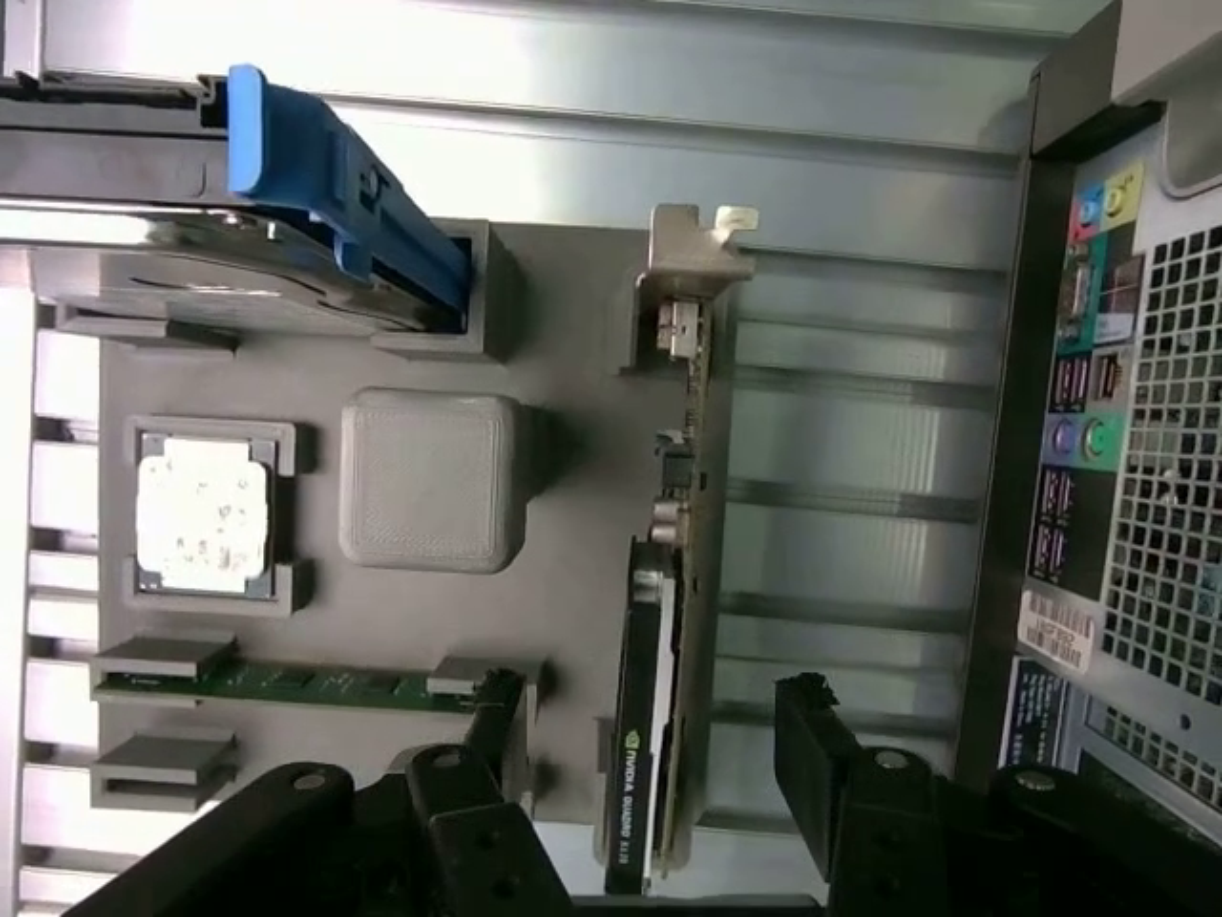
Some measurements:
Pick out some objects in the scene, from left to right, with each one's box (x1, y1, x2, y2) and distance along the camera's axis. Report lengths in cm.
1. hard drive: [0, 201, 453, 336]; 13.6 cm
2. green RAM stick: [95, 659, 472, 713]; 24.9 cm
3. gray mounting board: [99, 225, 684, 821]; 26.3 cm

